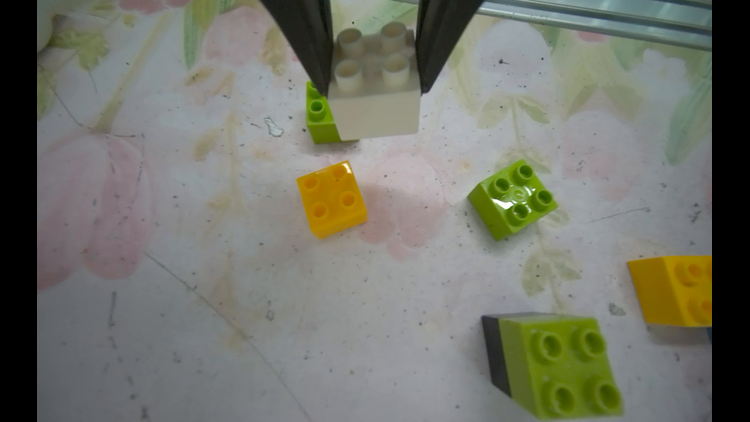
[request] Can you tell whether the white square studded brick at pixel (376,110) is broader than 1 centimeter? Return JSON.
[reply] {"value": true}
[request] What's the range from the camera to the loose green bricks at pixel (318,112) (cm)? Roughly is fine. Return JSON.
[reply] {"value_cm": 14}
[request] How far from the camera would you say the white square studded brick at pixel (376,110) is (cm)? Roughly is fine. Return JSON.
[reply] {"value_cm": 9}
